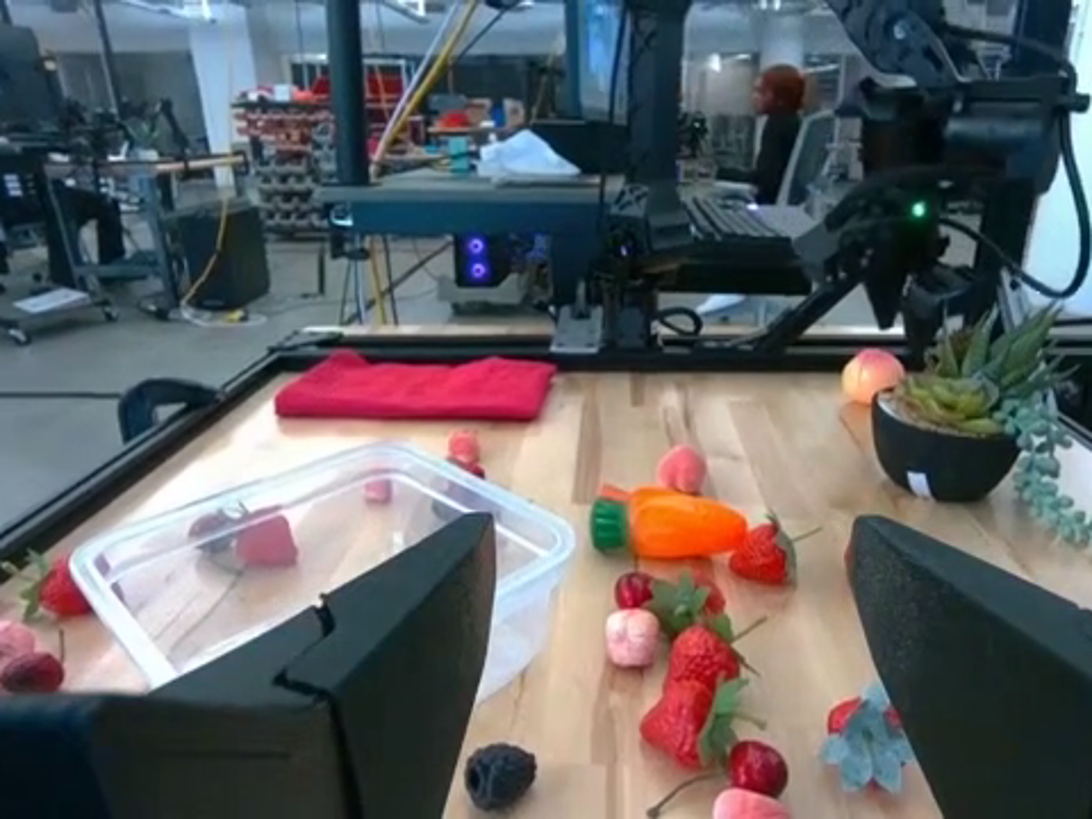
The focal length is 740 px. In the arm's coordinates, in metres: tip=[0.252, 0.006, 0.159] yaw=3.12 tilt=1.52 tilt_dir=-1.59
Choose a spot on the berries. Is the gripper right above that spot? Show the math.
Berries: at (685, 660)
Where the gripper would land: below the image
Gap right in the image ≈ 0.021 m
Gap up in the image ≈ 0.155 m
Image right, in the arm's axes = (cos(yaw), sin(yaw)) = (cos(3.12), sin(3.12)) = (-1.000, 0.022)
Image up, in the arm's axes = (-sin(yaw), cos(yaw)) = (-0.022, -1.000)
Move = gap right × image right + gap up × image up = 0.021 × (-1.000, 0.022) + 0.155 × (-0.022, -1.000) = (-0.024, -0.155) m
Target = tip + move = (0.252, 0.006) + (-0.024, -0.155) = (0.228, -0.149) m
Distance to move = √((-0.024)² + (-0.155)²) = 0.157 m
Lined up (within 0.02 m)? 0.157 ≥ 0.02, so no
